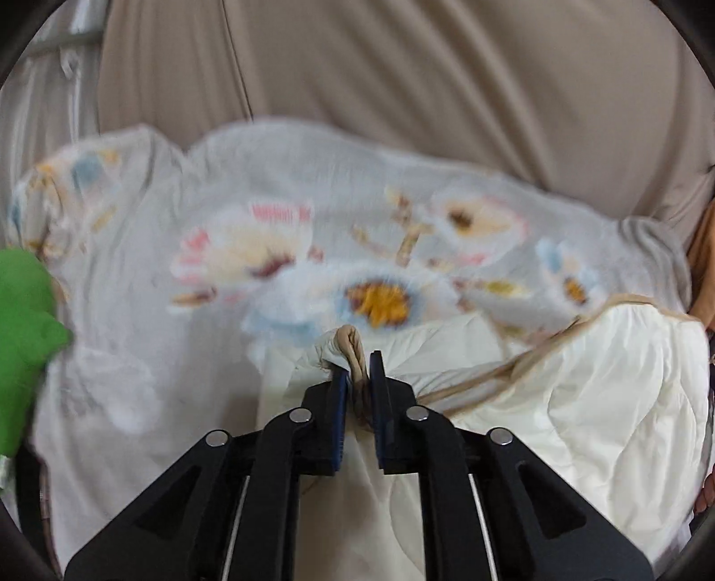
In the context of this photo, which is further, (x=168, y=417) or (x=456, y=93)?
(x=456, y=93)

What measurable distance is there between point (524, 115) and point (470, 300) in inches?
15.79

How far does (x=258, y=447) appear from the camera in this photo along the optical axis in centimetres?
6.1

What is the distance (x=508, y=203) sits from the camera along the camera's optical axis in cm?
41.4

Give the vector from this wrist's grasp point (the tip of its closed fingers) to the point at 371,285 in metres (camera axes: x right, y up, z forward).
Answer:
(0.016, 0.044, 0.170)

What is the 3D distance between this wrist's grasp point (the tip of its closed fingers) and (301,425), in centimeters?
6.1

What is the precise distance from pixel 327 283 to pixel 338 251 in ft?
0.168

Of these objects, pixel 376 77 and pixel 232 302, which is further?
pixel 376 77

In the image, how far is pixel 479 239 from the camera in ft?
1.173

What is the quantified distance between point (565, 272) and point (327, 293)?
1.207ft

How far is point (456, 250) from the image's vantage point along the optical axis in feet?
1.143

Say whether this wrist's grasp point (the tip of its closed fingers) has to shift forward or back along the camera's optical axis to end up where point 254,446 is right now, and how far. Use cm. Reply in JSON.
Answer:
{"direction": "back", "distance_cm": 6.3}

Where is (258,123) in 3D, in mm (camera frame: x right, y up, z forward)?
(-181, 316, 417)

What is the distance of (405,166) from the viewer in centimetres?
46.2

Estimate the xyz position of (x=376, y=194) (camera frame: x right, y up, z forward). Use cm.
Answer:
(3.0, 15.5, 40.6)

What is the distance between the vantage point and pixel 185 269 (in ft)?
0.949

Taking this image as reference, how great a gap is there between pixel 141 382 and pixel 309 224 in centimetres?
27.2

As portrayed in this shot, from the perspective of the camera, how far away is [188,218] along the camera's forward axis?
336 millimetres

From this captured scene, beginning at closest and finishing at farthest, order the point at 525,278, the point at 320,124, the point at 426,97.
the point at 525,278 → the point at 426,97 → the point at 320,124

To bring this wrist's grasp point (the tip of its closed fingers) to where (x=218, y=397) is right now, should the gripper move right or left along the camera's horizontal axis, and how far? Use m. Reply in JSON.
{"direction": "left", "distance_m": 0.113}

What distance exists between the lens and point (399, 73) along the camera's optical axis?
0.360 meters

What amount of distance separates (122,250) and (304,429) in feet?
1.332

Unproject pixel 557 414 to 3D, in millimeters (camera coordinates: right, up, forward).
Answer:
(181, -108, 183)

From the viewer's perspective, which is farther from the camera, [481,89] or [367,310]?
[481,89]

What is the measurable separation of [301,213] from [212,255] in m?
0.131

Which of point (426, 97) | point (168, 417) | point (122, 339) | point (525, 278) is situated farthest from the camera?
point (426, 97)

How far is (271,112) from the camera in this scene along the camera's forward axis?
430 mm
